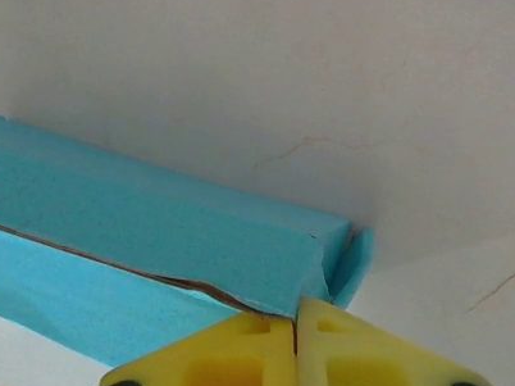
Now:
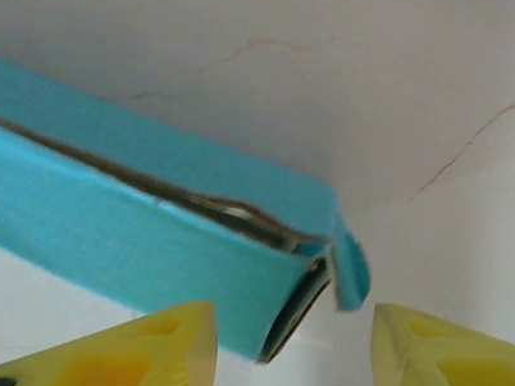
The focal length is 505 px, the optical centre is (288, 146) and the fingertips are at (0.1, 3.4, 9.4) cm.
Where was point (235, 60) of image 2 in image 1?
[289, 156]
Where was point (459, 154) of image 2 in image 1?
out of view
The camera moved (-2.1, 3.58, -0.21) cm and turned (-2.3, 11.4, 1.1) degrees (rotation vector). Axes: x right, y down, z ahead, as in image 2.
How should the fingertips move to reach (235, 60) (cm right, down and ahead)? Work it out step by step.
Same point in image 1: (289, 156)
Lens distortion: small
Corrected for the turn = (289, 156) rotated by (2.3, -11.4, -1.1) degrees = (187, 137)
Parallax in y = 137 - 60 = 77 px
Pixels from centre = 137 - 146 = -9 px
Depth = (focal length * move down - pixels from centre * move ahead) / parallax = (505 * 3.58 - (-9) * (-0.21)) / 77 = (1807.9 - 1.89) / 77 = 1806.01 / 77 = 23.5 cm
Right of the camera = (x - centre x) * depth / focal length = (235 - 288) * 23.5 / 505 = -2.5 cm
Down from the camera = (y - centre y) * depth / focal length = (60 - 146) * 23.5 / 505 = -4.0 cm
From the fingertips = (right, down, depth) - fingertips = (-2.5, -4.0, 23.5) - (0.1, 3.4, 9.4) = (-2.6, -7.4, 14.1) cm
Between the fingers? no
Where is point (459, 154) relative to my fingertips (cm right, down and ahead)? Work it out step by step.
Same point in image 1: out of view, so can't triangulate
Depth ≈ 23.1 cm
Right of the camera = (x - centre x) * depth / focal length = (459 - 288) * 23.1 / 505 = 7.8 cm
Down from the camera = (y - centre y) * depth / focal length = (154 - 146) * 23.1 / 505 = 0.4 cm
From the fingertips = (right, down, depth) - fingertips = (7.8, 0.4, 23.1) - (0.1, 3.4, 9.4) = (7.7, -3.0, 13.7) cm
Between the fingers? no
